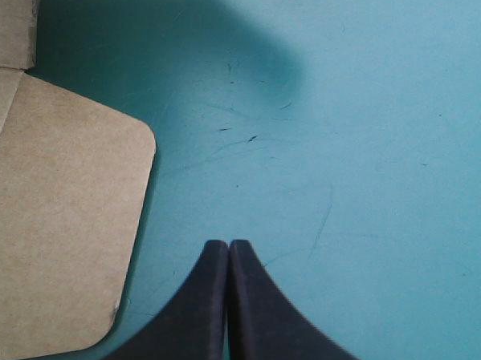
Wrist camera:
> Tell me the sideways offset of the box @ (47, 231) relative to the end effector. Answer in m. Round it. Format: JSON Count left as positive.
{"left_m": 0.09}
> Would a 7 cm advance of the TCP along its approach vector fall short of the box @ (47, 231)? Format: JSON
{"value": true}
